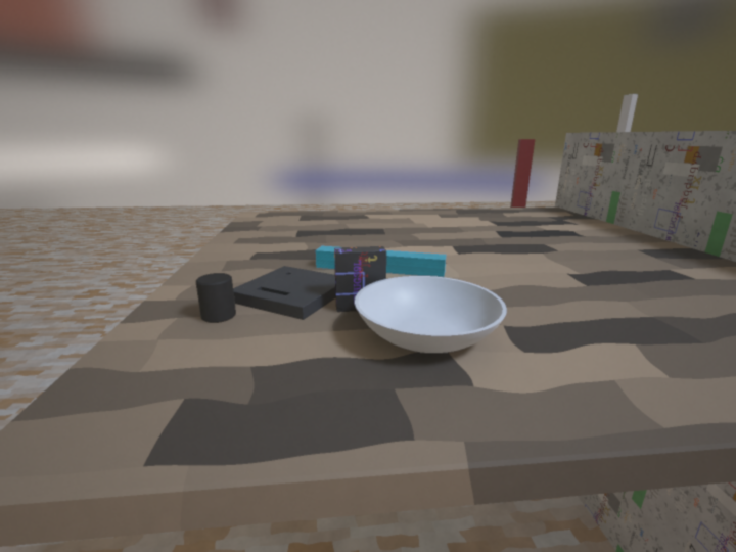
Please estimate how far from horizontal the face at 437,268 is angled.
90°
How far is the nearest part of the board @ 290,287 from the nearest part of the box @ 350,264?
10mm
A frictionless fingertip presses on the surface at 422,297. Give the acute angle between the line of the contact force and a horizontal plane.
44°
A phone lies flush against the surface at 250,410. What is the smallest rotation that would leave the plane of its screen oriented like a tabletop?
0°
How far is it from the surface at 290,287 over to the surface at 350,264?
79mm
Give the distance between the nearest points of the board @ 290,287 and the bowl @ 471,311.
54mm
